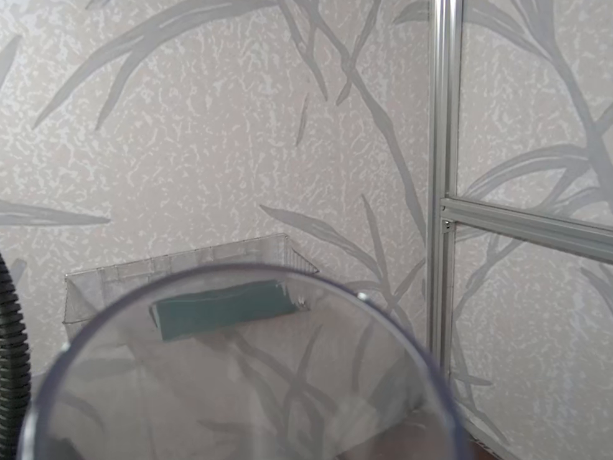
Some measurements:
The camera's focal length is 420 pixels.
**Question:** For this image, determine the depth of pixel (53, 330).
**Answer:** approx. 57 centimetres

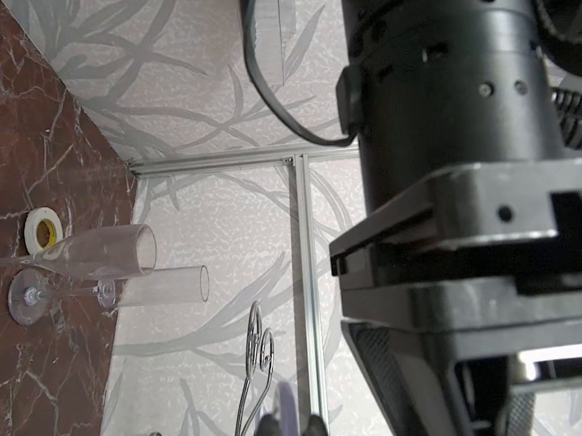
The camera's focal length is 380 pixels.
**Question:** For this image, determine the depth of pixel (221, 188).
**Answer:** approx. 91 centimetres

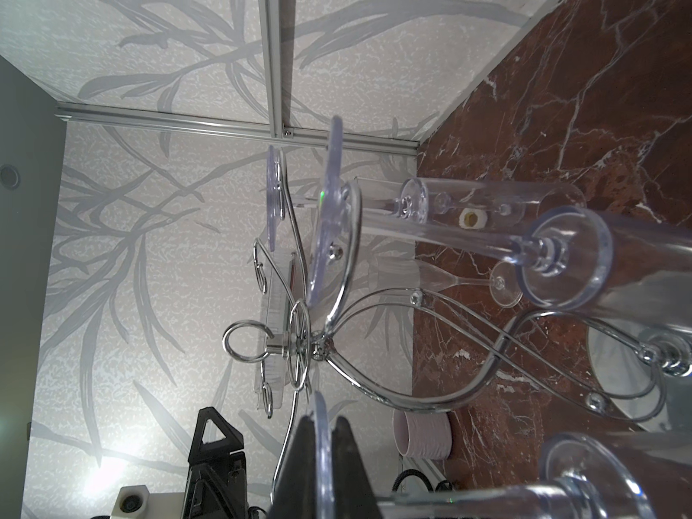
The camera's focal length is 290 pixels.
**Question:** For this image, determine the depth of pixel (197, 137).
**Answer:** approx. 77 centimetres

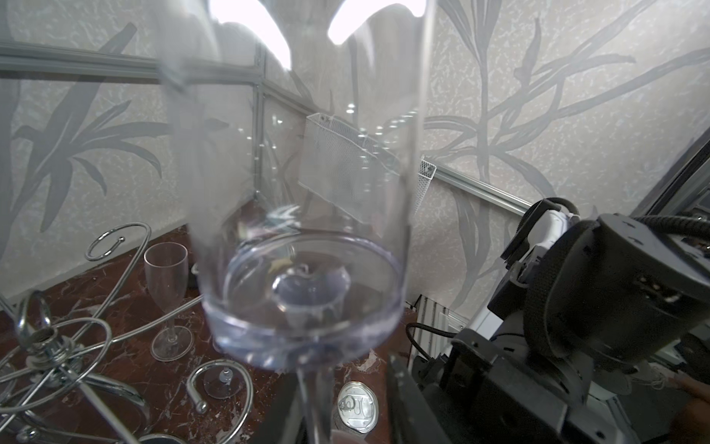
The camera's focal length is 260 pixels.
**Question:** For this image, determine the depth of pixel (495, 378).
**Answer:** approx. 11 centimetres

